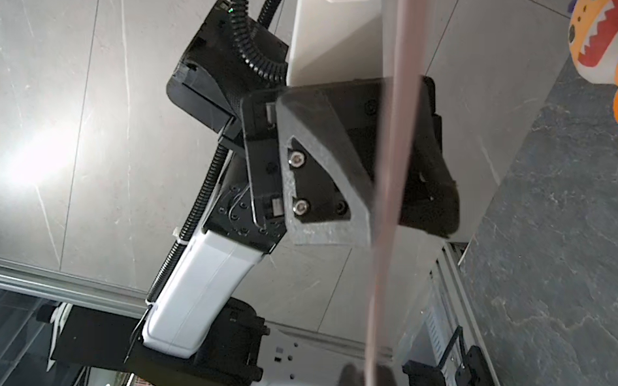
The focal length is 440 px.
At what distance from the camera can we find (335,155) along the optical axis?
0.175m

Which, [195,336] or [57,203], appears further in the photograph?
[57,203]

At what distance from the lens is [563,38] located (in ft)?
2.082

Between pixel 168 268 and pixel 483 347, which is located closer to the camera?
pixel 168 268

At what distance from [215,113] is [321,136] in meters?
0.119

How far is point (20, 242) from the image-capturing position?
850mm

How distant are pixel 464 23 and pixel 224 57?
497 millimetres

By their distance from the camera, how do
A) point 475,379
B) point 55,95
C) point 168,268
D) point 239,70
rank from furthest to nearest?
1. point 55,95
2. point 475,379
3. point 168,268
4. point 239,70

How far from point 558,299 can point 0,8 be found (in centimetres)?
83.0

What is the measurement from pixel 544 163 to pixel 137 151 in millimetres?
632

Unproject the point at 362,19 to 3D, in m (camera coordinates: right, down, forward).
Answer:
(0.024, -0.073, 0.189)

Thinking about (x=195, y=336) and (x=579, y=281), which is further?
(x=579, y=281)

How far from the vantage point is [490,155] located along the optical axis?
29.24 inches

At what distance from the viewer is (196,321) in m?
0.409

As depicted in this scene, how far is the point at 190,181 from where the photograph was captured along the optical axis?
77.0cm

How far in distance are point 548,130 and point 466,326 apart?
12.56 inches

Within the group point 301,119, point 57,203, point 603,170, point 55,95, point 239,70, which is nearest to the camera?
point 301,119

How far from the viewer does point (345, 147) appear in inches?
7.01

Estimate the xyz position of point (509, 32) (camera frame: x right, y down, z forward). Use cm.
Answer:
(32.0, -23.9, 63.8)

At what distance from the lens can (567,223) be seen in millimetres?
530

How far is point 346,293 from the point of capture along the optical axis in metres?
0.895

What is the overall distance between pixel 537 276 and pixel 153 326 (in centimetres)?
46.2

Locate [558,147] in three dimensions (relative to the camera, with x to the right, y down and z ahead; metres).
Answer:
(0.355, -0.059, 0.577)
